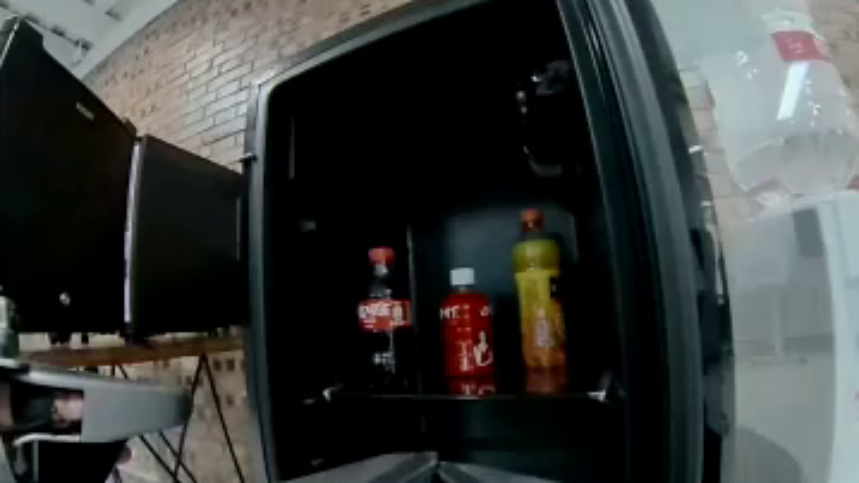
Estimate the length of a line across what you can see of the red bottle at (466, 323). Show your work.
Real size ≈ 16.4 cm
Edge pixels: (463, 268), (470, 395)
Apparent size = √((470 - 463)² + (395 - 268)²) = 127 px
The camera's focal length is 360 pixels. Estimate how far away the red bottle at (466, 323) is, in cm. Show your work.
Distance from the camera = focal length · real size / apparent size = 360 · 16.4 / 127 = 46.5 cm
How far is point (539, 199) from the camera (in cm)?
55.3
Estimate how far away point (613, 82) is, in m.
0.181
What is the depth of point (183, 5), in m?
1.510
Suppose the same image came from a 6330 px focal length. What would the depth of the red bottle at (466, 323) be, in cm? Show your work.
Distance from the camera = focal length · real size / apparent size = 6330 · 16.4 / 127 = 817.4 cm
